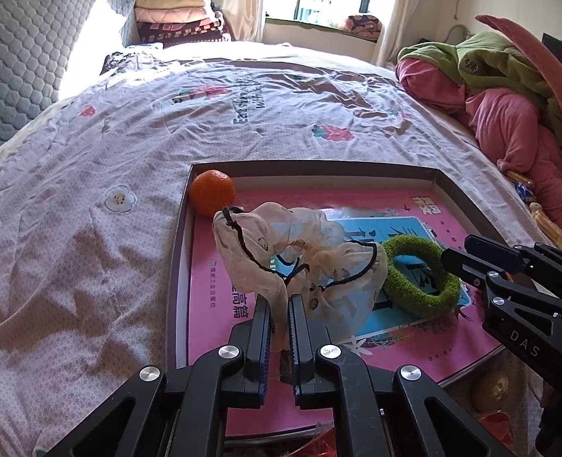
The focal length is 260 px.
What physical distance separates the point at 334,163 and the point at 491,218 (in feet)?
0.825

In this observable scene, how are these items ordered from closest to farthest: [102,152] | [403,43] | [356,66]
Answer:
[102,152] < [356,66] < [403,43]

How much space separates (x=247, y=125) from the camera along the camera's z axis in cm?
36.5

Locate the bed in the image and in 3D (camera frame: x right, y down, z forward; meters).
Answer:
[76,198], at (-0.209, -0.032, 0.201)

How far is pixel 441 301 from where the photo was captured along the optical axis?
15.2 cm

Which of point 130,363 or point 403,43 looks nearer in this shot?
point 130,363

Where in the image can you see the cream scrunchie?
(297, 265)

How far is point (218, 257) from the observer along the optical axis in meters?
0.192

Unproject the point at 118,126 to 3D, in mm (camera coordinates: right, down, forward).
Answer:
(-249, -159, 317)

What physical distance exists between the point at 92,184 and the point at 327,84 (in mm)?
556

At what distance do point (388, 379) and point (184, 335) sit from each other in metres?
0.118

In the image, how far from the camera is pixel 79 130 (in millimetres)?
313

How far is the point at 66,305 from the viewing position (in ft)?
0.449

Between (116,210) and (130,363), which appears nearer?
(130,363)

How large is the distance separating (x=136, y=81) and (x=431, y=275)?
2.352 ft

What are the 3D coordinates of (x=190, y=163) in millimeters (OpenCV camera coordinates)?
(-105, -77, 281)

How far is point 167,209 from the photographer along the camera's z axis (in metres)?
0.223

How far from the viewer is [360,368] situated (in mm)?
65

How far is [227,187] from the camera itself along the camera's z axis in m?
0.211
